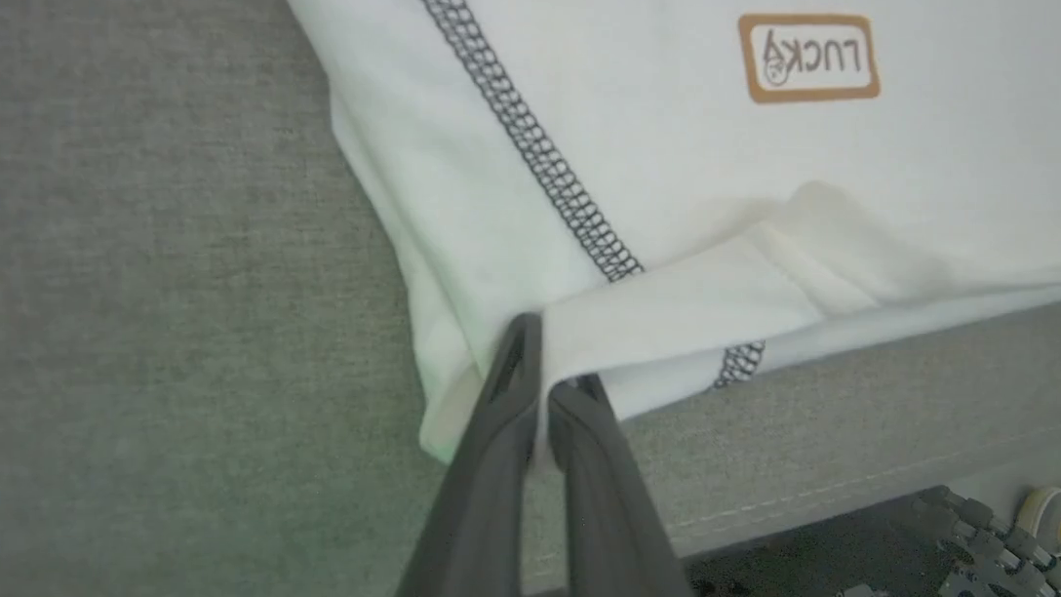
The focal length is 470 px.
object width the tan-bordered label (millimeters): 24
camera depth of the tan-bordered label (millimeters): 134
